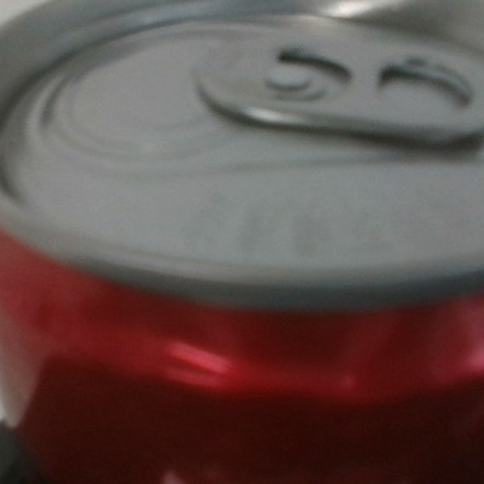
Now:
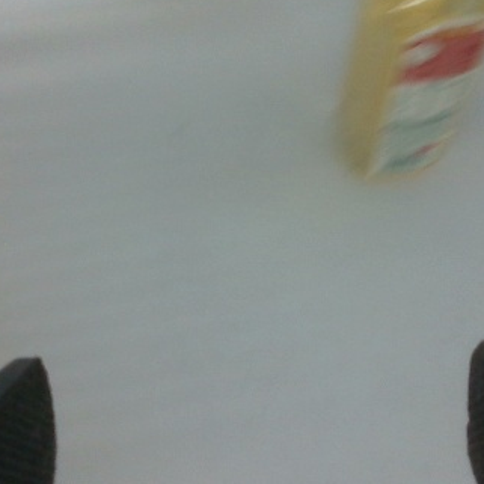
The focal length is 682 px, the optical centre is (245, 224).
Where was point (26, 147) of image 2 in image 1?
out of view
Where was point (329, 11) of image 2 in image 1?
out of view
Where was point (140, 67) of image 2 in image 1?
out of view
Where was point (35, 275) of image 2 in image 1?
out of view
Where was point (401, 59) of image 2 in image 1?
out of view
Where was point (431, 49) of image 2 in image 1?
out of view
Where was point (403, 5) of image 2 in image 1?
out of view
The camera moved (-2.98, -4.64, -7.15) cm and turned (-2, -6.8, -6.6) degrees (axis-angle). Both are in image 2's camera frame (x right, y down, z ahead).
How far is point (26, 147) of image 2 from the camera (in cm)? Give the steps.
Match in image 1: out of view, so can't triangulate
Depth ≈ 45.0 cm
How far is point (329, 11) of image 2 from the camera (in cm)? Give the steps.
Match in image 1: out of view, so can't triangulate
Depth ≈ 51.1 cm
